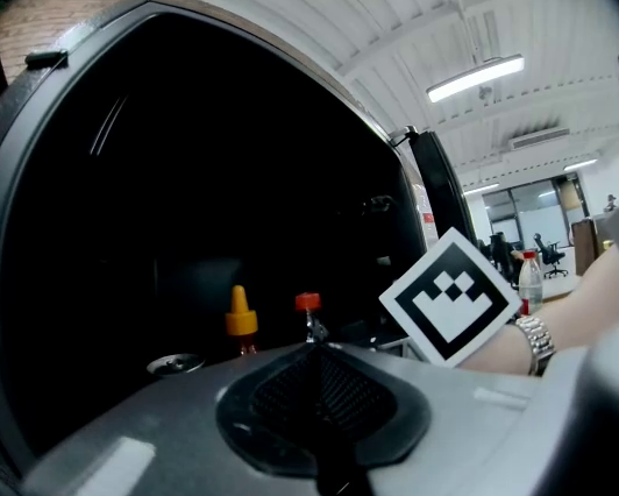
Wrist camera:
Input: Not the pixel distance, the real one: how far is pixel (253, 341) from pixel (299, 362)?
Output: ~88 mm
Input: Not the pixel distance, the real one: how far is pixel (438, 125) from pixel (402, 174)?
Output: ~3190 mm
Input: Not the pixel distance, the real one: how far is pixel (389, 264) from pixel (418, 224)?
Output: ~73 mm
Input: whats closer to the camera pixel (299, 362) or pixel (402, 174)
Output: pixel (299, 362)
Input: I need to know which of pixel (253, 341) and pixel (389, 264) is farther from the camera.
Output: pixel (389, 264)
